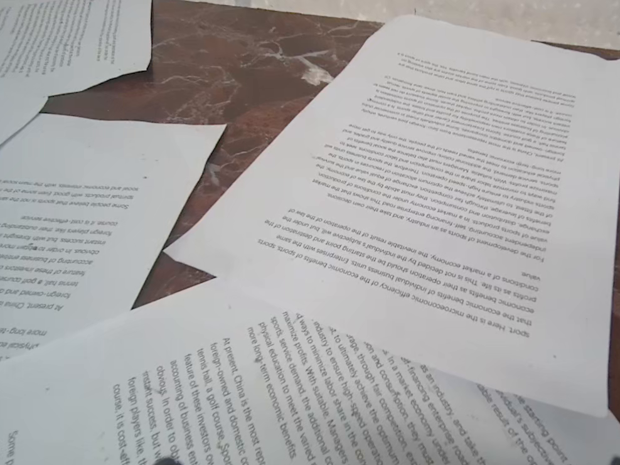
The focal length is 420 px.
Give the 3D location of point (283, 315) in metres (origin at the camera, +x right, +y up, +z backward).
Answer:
(-0.010, -0.036, -0.201)

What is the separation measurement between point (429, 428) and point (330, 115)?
0.208 metres

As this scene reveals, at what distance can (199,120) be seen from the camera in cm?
31.5

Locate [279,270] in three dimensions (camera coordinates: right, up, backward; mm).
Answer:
(-13, -18, -219)

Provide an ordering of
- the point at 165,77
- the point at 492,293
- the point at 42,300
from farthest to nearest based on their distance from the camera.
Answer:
1. the point at 165,77
2. the point at 42,300
3. the point at 492,293

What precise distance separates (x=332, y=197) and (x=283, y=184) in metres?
0.031

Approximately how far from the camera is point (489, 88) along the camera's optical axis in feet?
0.994

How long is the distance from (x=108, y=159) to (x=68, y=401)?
0.153 metres

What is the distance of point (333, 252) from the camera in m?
0.221

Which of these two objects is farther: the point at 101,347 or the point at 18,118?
the point at 18,118

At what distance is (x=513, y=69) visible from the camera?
1.038 ft

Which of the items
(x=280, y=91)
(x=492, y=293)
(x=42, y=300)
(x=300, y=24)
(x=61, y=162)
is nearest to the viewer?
(x=492, y=293)

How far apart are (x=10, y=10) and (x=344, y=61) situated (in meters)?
0.333

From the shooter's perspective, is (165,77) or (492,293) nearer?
(492,293)

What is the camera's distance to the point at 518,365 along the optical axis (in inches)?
6.58

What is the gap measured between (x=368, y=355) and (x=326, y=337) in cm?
2.1

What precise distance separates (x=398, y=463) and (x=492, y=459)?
35mm

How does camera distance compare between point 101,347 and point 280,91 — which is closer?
point 101,347

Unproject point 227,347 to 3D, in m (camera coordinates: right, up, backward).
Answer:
(-0.034, -0.047, -0.195)

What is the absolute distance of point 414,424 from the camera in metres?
0.160

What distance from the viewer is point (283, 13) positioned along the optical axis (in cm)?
42.2

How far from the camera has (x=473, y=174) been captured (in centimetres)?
24.6

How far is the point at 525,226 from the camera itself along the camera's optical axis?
0.705ft
